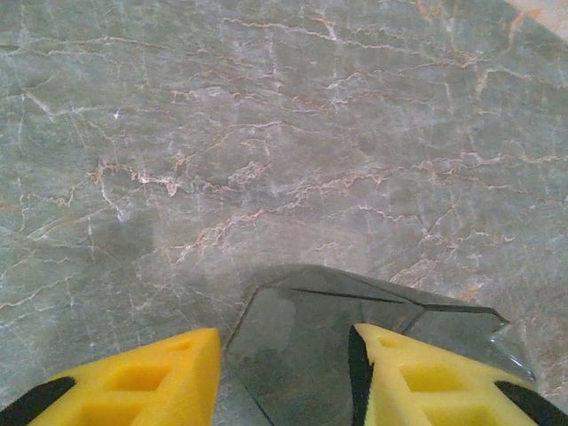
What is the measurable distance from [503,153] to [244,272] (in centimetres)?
23.2

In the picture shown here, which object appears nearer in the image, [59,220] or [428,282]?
[59,220]

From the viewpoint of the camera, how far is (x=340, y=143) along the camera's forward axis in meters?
0.210

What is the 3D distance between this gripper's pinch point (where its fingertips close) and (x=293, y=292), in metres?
0.079

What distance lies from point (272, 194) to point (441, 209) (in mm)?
128

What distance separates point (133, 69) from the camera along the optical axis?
0.164 m

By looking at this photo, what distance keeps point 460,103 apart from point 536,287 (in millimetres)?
161

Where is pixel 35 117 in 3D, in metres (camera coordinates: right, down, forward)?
(-0.103, -0.041, 0.146)

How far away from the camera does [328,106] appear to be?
209mm

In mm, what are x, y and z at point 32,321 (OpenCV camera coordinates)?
(-100, 44, 140)

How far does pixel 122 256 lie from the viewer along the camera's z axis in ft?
0.512

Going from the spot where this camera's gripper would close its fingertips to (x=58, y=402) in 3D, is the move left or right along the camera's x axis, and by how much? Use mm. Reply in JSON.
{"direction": "left", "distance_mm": 38}

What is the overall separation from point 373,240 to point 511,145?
163 millimetres

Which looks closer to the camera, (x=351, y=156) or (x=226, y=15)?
(x=226, y=15)

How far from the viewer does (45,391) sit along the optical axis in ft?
0.201

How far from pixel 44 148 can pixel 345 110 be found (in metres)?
0.159

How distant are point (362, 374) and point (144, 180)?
128 millimetres

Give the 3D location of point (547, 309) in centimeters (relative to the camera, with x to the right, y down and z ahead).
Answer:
(22.0, 7.8, 28.4)

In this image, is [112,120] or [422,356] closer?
[422,356]

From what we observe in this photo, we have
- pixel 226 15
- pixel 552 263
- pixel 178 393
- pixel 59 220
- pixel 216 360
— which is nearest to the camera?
pixel 178 393

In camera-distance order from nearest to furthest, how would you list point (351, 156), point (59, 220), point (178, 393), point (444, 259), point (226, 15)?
point (178, 393) → point (59, 220) → point (226, 15) → point (351, 156) → point (444, 259)

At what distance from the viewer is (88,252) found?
0.494 feet

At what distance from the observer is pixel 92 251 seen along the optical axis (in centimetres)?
15.1

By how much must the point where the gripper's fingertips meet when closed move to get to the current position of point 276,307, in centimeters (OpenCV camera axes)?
(-0.3, 1.0, 7.3)

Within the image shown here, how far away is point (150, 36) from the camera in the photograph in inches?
6.62

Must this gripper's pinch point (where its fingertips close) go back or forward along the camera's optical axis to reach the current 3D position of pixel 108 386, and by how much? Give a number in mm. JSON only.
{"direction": "back", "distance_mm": 28}

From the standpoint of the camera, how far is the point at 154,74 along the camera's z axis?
0.550 feet
